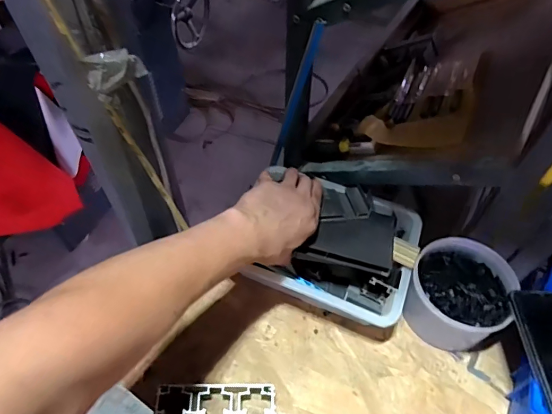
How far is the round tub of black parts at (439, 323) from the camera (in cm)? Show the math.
Edge pixels: (408, 288), (520, 288)
Real size ≈ 14.0 cm
Apparent size = 520 - 408 = 112 px
Focal length ≈ 420 px
Depth = focal length * real size / apparent size = 420 * 14.0 / 112 = 52.5 cm
